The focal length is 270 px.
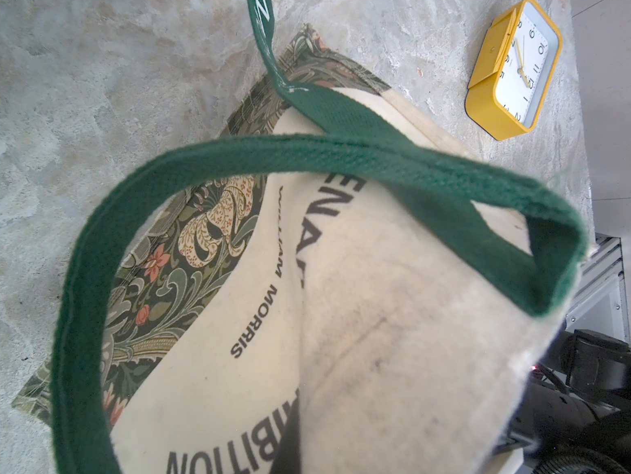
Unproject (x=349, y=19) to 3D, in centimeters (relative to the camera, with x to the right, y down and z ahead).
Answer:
(3.9, -23.8, 32.6)

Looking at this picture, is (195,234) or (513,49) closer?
(195,234)

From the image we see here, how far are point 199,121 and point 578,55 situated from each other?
2.435ft

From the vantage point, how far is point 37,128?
23.0cm

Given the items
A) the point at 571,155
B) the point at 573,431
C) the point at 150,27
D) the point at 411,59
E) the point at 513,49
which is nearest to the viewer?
the point at 573,431

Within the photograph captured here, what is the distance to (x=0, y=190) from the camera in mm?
224

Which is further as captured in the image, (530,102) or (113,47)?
(530,102)

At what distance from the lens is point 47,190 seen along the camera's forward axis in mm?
235

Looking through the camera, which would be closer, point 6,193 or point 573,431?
point 573,431

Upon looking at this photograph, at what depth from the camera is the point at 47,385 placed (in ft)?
0.801

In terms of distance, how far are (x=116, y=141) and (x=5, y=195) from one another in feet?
0.305

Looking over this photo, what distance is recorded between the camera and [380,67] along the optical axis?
346 millimetres

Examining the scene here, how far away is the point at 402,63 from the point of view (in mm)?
357

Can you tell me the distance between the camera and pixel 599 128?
1.881 ft

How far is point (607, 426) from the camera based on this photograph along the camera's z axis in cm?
18.0

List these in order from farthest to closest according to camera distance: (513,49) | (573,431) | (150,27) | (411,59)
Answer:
(513,49), (411,59), (150,27), (573,431)

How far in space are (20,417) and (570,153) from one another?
877 millimetres

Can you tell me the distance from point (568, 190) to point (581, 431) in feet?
1.792

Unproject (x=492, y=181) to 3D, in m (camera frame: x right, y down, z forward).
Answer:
(0.044, -0.013, 0.068)

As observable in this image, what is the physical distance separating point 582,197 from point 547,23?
342 mm

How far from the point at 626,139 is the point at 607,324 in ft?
1.260

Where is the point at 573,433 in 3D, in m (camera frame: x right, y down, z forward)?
(0.177, 0.126, 0.185)

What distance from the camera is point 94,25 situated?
0.239 metres
